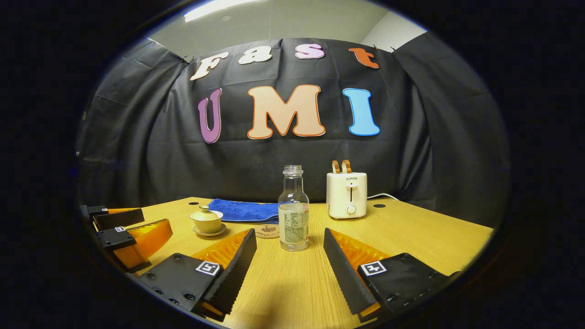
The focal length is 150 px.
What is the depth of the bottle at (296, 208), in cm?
29.5
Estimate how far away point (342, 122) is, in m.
0.647
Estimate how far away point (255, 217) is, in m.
0.445
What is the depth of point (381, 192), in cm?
65.9
